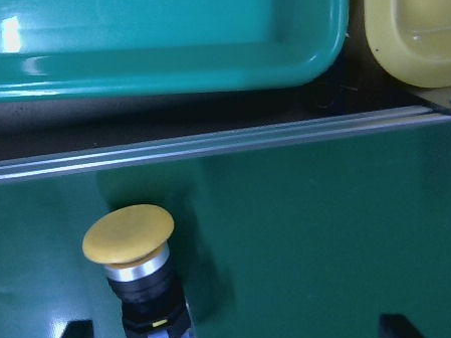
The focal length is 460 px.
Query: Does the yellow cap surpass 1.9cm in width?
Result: Yes
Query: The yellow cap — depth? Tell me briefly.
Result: The z-distance from the camera to the yellow cap is 19.3cm.
